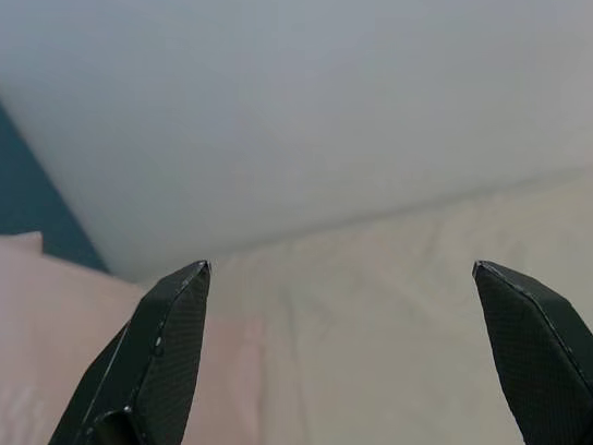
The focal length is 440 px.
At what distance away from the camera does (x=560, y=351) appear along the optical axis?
2.95 inches

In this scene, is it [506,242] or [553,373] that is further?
[506,242]

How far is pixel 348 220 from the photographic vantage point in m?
0.838

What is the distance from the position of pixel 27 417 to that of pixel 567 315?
38.5cm

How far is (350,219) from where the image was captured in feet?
2.746

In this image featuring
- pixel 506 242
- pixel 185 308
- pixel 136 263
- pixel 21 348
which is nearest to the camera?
pixel 185 308

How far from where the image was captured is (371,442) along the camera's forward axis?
0.449m

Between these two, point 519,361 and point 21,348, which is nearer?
point 519,361

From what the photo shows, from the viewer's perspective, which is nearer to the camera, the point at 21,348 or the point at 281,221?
the point at 21,348

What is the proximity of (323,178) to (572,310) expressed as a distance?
2.370 feet

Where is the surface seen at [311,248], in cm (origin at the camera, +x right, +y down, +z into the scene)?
(2.7, 4.7, 81.9)

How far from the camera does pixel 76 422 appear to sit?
6.6 centimetres

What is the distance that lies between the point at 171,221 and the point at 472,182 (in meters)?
0.566

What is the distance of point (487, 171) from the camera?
799 mm

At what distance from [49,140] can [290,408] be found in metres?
0.620

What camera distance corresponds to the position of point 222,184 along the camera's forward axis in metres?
0.802

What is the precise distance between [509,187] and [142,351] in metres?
0.860

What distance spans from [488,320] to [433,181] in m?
0.735

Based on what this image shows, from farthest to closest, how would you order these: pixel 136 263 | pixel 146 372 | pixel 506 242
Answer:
pixel 136 263
pixel 506 242
pixel 146 372

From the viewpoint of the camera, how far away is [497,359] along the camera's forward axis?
0.331ft

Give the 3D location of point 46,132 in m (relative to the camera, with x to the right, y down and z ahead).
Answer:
(-0.437, -0.157, 0.774)

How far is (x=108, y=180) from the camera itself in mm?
802

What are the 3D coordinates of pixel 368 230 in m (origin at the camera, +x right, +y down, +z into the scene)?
(0.136, 0.015, 0.823)
